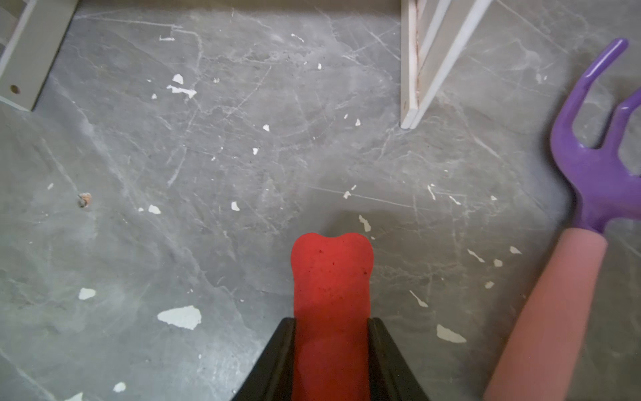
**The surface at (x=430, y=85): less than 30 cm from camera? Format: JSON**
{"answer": true}

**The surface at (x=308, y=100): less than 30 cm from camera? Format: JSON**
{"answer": true}

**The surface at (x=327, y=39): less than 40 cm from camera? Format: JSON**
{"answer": true}

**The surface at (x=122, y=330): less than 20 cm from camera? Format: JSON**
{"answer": true}

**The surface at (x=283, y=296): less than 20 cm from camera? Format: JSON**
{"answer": true}

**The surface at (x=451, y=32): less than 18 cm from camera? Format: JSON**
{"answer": true}

